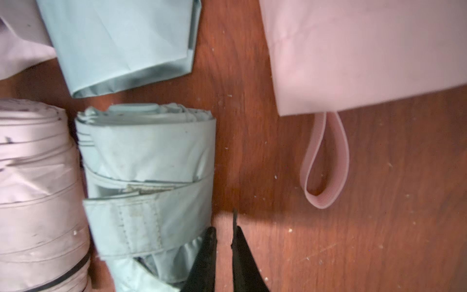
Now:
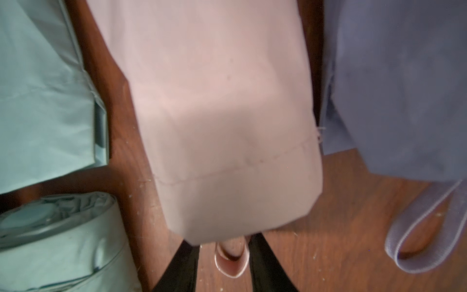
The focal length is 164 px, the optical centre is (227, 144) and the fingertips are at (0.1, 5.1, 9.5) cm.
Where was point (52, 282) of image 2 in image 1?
[156, 179]
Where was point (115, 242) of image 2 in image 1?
[211, 159]
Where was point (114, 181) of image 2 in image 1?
[191, 96]
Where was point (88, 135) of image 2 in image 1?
[186, 25]
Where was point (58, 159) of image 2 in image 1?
[155, 46]
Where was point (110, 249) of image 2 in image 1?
[209, 163]
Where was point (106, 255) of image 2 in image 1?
[206, 168]
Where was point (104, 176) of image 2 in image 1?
[183, 88]
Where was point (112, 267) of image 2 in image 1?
[206, 184]
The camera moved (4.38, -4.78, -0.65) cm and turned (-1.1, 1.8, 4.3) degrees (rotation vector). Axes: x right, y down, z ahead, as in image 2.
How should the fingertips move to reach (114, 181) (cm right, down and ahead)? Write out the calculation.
Match in image 1: (191, 96)
Lens distortion: small
Without the rotation = (191, 96) rotated by (1.1, -1.8, -4.3) degrees = (182, 95)
Disparity in y = 95 - 181 = -86 px
Pixels from centre = 95 - 144 = -49 px
Depth = (focal length * move down - pixels from centre * move ahead) / disparity = (164 * (-4.78) - (-49) * (-0.65)) / (-86) = (-783.92 - 31.85) / (-86) = -815.77 / (-86) = 9.5 cm
Right of the camera = (x - centre x) * depth / focal length = (114 - 227) * 9.5 / 164 = -6.5 cm
Down from the camera = (y - centre y) * depth / focal length = (181 - 144) * 9.5 / 164 = 2.1 cm
Offset = (right, down, depth) - fingertips = (-6.5, 2.1, 9.5) - (0.1, 5.1, 9.5) = (-6.6, -3.0, 0.0) cm
Would closing now pinch that exact spot? no
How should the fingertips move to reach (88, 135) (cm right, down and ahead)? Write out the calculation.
Match in image 1: (186, 25)
Lens distortion: small
Without the rotation = (186, 25) rotated by (1.1, -1.8, -4.3) degrees = (171, 23)
Disparity in y = 23 - 135 = -112 px
Pixels from centre = 23 - 144 = -121 px
Depth = (focal length * move down - pixels from centre * move ahead) / disparity = (164 * (-4.78) - (-121) * (-0.65)) / (-112) = (-783.92 - 78.65) / (-112) = -862.57 / (-112) = 7.7 cm
Right of the camera = (x - centre x) * depth / focal length = (88 - 227) * 7.7 / 164 = -6.5 cm
Down from the camera = (y - centre y) * depth / focal length = (135 - 144) * 7.7 / 164 = -0.4 cm
Offset = (right, down, depth) - fingertips = (-6.5, -0.4, 7.7) - (0.1, 5.1, 9.5) = (-6.6, -5.5, -1.8) cm
Would closing now pinch that exact spot? no
